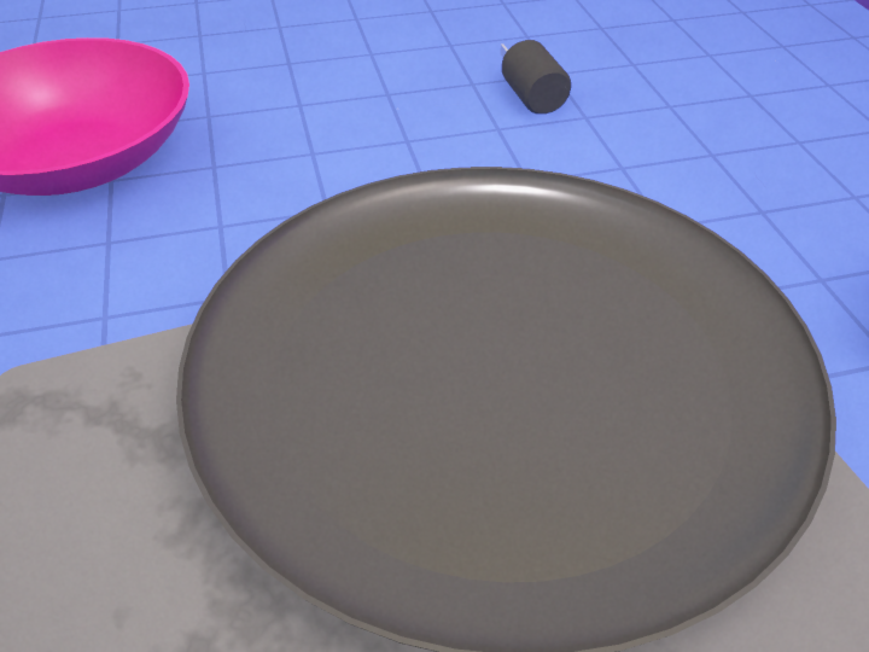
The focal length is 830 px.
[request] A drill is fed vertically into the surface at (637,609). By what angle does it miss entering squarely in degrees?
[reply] 22 deg
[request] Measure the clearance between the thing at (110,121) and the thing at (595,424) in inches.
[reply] 3.3 in
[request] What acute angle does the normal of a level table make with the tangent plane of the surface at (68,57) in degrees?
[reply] 29 deg
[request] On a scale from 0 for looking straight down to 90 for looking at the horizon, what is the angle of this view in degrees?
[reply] 45 deg
